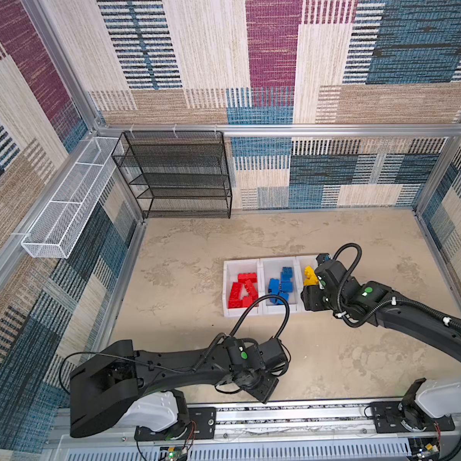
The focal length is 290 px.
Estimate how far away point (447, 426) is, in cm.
73.7
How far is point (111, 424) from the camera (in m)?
0.45
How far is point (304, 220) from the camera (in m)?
1.20
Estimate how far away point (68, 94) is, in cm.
83.6
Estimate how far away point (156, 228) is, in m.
1.19
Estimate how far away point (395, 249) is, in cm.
110.3
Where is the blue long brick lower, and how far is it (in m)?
(286, 286), 0.995 m
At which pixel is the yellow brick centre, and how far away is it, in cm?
(310, 276), 98.3 cm
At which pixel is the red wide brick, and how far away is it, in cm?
(242, 277), 99.4 cm
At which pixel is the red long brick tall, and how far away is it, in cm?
(234, 301), 94.2 cm
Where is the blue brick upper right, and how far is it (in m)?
(273, 289), 0.950 m
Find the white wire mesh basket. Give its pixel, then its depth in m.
(56, 232), 0.713 m
